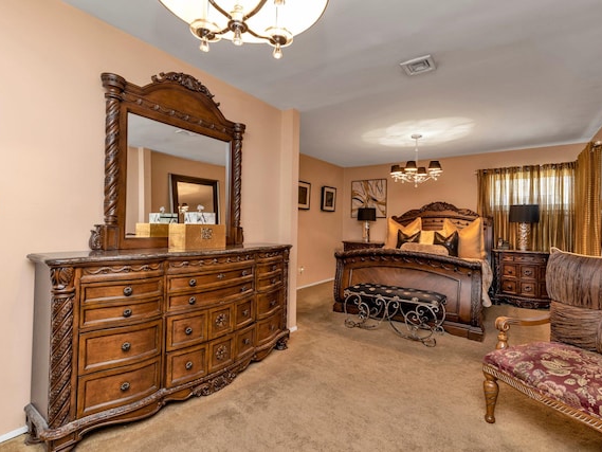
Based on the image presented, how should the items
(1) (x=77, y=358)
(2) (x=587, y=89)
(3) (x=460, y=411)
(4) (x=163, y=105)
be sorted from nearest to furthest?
(1) (x=77, y=358), (3) (x=460, y=411), (4) (x=163, y=105), (2) (x=587, y=89)

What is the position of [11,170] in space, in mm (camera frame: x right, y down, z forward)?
(-1552, -295, 1658)

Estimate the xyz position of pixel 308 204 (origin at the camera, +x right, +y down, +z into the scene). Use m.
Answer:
(0.15, -0.40, 5.64)

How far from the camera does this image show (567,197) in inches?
171

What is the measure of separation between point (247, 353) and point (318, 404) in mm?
699

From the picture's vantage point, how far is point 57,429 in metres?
1.48

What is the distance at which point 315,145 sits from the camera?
493 centimetres

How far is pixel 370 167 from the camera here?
640cm

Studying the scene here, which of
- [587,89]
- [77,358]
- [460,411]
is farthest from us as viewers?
[587,89]

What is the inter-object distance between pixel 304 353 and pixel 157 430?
1331 mm

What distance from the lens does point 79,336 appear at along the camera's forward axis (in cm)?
154

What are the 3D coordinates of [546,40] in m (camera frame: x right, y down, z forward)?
(1.68, -1.27, 2.00)

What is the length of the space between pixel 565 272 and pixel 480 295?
1.29m

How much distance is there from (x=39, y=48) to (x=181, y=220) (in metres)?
1.29

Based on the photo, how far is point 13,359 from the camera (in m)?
1.68

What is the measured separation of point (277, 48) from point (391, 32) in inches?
43.9

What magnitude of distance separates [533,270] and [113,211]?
521 cm

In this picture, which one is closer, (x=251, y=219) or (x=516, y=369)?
(x=516, y=369)

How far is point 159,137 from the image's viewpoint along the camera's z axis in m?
2.28

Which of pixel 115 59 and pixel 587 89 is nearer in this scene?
pixel 115 59

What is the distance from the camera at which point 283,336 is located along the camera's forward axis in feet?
9.16

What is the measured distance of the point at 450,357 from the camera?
268cm

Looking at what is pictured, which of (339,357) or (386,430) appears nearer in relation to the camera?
(386,430)
